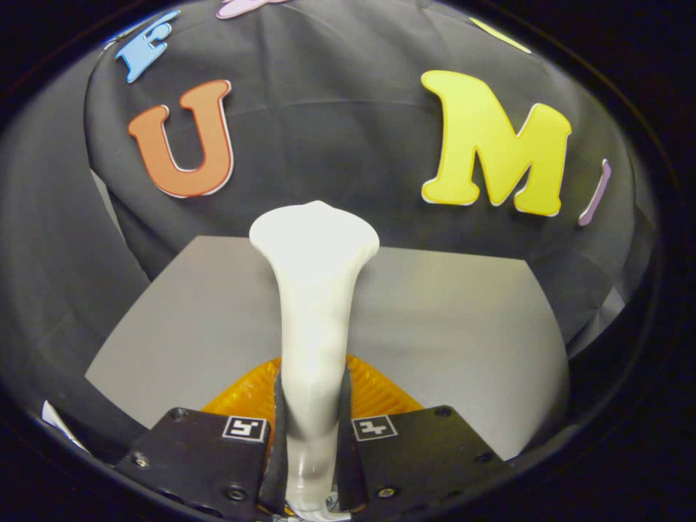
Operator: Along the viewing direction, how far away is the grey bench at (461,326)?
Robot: about 186 mm
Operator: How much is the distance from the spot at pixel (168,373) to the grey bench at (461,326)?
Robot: about 252 mm
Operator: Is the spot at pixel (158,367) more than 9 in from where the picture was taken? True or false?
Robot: false
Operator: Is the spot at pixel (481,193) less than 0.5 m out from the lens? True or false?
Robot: true
